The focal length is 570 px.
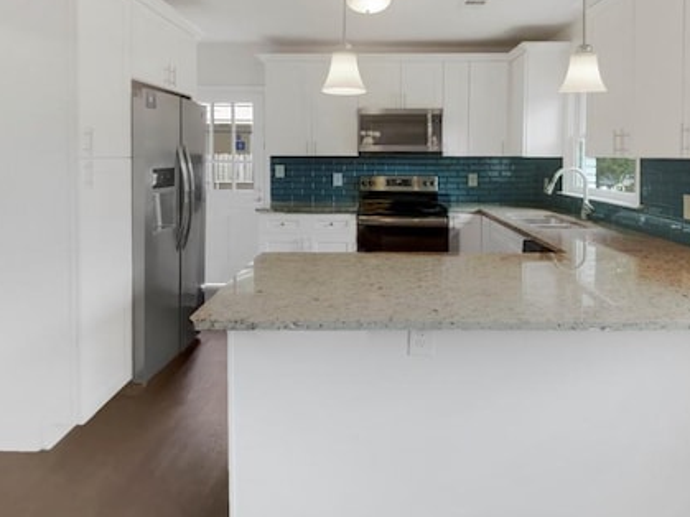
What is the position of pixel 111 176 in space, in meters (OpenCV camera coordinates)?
(-1.17, -0.41, 2.89)

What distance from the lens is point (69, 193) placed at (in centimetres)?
257

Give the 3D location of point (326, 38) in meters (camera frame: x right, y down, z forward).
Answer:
(-0.16, -1.91, 4.85)

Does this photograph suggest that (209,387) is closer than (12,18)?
No

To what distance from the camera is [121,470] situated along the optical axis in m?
2.49

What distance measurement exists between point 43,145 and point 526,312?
217 cm

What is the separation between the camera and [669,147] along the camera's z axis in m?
2.26

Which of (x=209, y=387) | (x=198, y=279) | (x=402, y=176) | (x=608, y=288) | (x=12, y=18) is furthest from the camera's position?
(x=402, y=176)

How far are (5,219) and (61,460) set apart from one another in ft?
3.53

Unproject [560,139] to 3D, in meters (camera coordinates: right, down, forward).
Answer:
(1.71, -0.95, 4.44)

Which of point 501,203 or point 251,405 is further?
point 501,203

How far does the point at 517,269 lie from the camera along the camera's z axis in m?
2.18

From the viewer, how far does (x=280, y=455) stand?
1.90 m

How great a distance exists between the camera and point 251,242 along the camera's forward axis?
212 inches

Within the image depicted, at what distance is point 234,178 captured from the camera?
17.5ft

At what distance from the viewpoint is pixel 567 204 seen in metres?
4.49

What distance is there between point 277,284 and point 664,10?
188cm

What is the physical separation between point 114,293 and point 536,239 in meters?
2.23

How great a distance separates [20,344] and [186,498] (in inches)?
41.9

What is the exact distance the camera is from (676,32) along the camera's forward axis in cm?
215

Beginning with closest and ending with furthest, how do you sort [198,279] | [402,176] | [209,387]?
[209,387] → [198,279] → [402,176]

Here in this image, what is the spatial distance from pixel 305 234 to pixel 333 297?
2.90 meters

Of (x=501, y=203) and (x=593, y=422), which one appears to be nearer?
(x=593, y=422)
